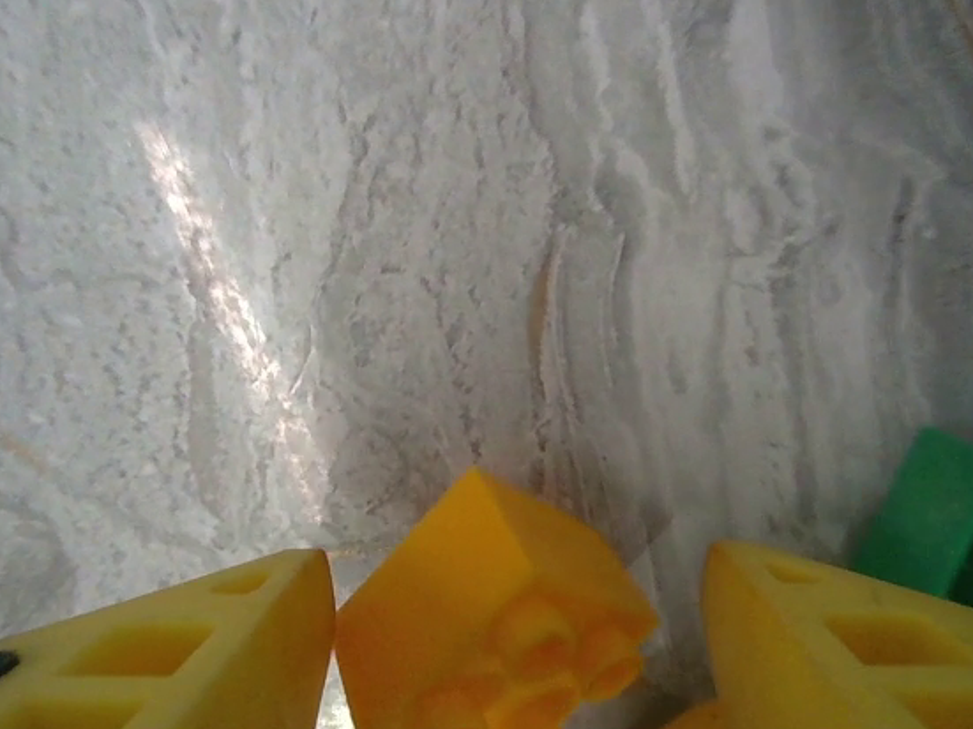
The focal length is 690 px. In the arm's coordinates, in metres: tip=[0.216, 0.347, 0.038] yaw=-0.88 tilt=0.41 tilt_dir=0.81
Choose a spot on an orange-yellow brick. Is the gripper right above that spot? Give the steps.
Orange-yellow brick: at (482, 627)
Where the gripper would land: (518, 579)
Error right in the image ≈ -0.004 m
Error up in the image ≈ 0.000 m
Image right, in the arm's axes = (cos(yaw), sin(yaw)) = (cos(-0.88), sin(-0.88)) = (0.637, -0.771)
Image up, in the arm's axes = (-sin(yaw), cos(yaw)) = (0.771, 0.637)
Move = error right × image right + error up × image up = -0.004 × (0.637, -0.771) + 0.000 × (0.771, 0.637) = (-0.003, 0.003) m
New position = tip + move = (0.216, 0.347) + (-0.003, 0.003) = (0.213, 0.350) m
Length of the move = √((-0.003)² + 0.003²) = 0.004 m
Lined up (within 0.02 m)? 0.004 < 0.02, so yes
